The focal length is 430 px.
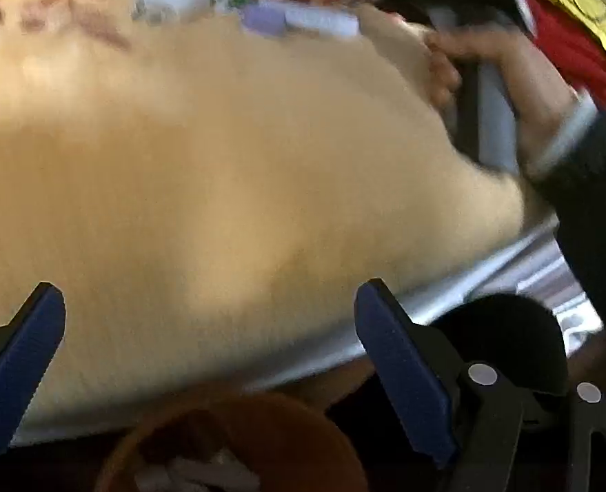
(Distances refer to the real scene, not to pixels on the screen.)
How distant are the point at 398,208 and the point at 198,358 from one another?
0.352 ft

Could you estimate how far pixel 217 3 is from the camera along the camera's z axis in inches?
11.08

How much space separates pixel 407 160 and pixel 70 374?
17.4cm

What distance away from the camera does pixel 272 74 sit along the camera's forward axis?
0.680ft

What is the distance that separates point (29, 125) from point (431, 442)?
170mm

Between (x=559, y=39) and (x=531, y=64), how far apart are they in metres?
0.392

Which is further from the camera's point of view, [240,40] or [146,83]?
[240,40]

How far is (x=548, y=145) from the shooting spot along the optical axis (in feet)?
0.707

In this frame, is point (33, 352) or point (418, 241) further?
point (418, 241)

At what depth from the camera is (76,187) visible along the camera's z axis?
13.3 cm

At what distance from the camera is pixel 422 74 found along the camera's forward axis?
11.24 inches

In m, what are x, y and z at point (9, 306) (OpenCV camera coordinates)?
(-0.091, 0.023, 0.111)

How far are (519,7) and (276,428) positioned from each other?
415mm

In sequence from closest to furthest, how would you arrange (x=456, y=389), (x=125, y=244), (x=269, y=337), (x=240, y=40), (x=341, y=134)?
(x=456, y=389) → (x=125, y=244) → (x=269, y=337) → (x=341, y=134) → (x=240, y=40)

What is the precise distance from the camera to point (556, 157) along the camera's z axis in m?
0.213

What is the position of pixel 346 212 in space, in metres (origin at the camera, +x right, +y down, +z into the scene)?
(0.018, -0.013, 0.175)

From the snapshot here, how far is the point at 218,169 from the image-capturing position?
15.5 cm

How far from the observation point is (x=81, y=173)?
0.445 ft

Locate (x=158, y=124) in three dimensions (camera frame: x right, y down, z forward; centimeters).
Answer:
(-5.7, -4.8, 15.7)

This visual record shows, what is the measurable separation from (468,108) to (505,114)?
0.024 metres

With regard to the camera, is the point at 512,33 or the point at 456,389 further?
the point at 512,33

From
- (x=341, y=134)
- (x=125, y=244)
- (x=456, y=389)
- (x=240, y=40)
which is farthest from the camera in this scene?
(x=240, y=40)

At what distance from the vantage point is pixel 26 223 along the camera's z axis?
0.394ft
